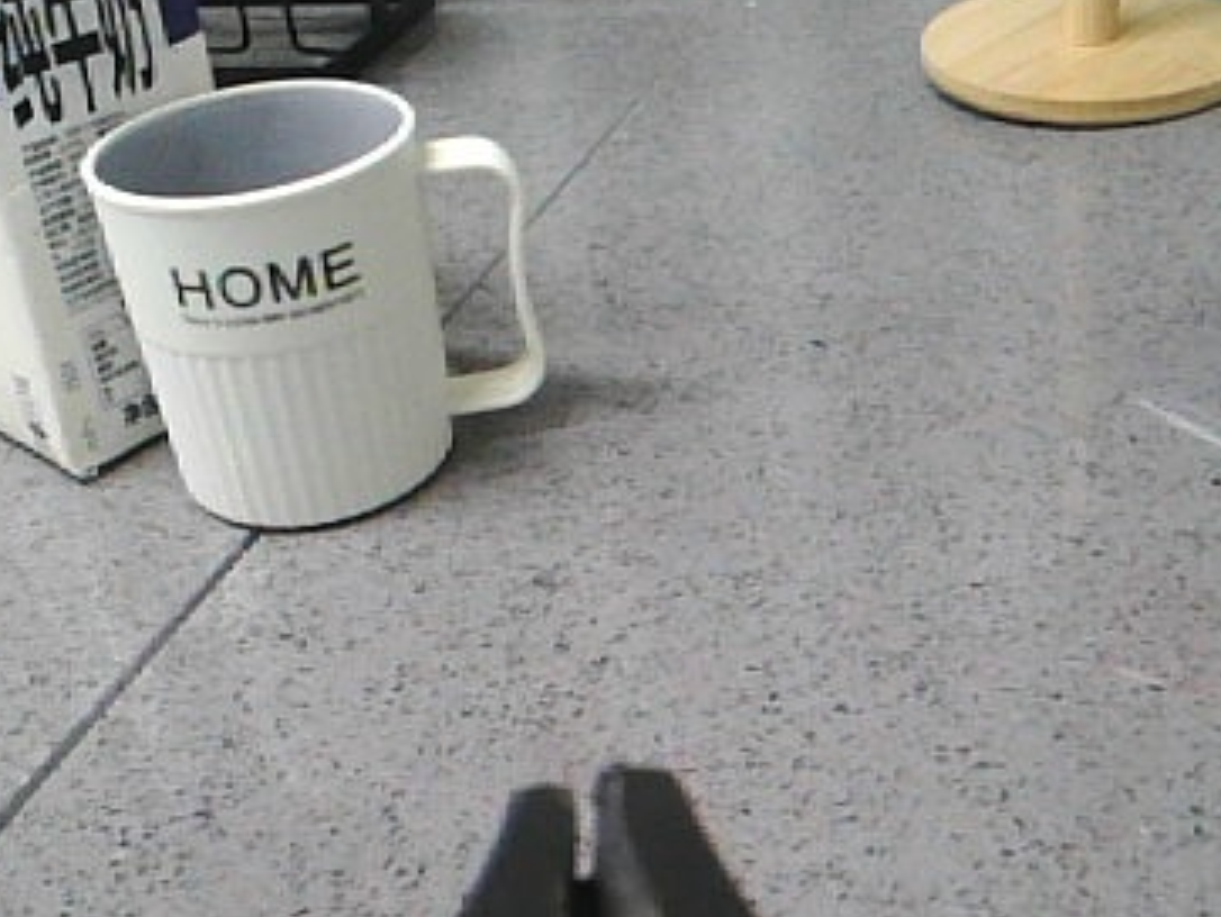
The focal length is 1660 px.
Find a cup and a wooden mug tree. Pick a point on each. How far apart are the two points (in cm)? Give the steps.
Cup: pixel (258, 207), depth: about 38.3 cm
Wooden mug tree: pixel (1084, 52), depth: about 63.4 cm
Offset across the image: about 28.1 cm
Depth offset = 63.4 - 38.3 = 25.1 cm
Straight-line distance = sqrt(offset across the image^2 + depth offset^2) = sqrt(28.1^2 + 25.1^2) = 37.7 cm
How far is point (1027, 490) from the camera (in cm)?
41.7
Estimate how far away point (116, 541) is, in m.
0.443
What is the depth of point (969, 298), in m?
0.507
